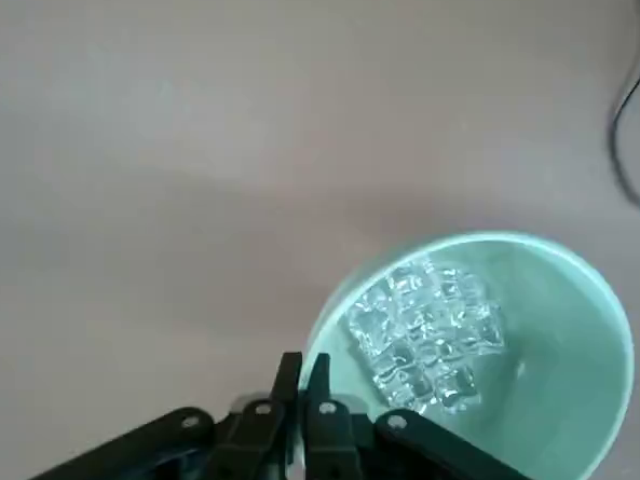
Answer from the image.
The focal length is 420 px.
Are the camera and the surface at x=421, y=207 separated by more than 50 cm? No.
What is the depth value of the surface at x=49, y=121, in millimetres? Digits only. 316
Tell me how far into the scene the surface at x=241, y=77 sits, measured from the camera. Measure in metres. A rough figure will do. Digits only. 0.31
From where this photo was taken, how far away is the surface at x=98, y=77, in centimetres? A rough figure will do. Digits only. 31
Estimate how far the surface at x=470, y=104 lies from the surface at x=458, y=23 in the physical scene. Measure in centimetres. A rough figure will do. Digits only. 6
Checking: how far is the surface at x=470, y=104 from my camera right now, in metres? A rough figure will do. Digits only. 0.31
